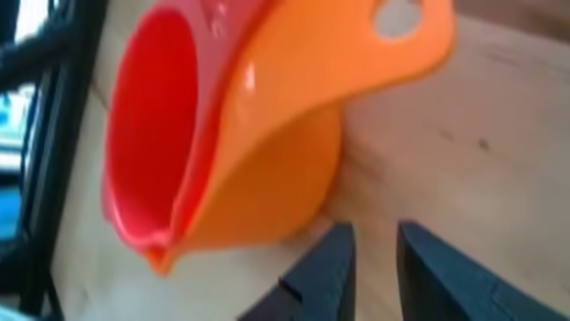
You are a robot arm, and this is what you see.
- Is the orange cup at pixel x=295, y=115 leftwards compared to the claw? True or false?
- True
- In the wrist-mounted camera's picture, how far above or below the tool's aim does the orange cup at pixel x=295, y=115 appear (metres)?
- 0.027 metres up
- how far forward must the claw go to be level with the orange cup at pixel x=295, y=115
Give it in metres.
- 0.010 metres
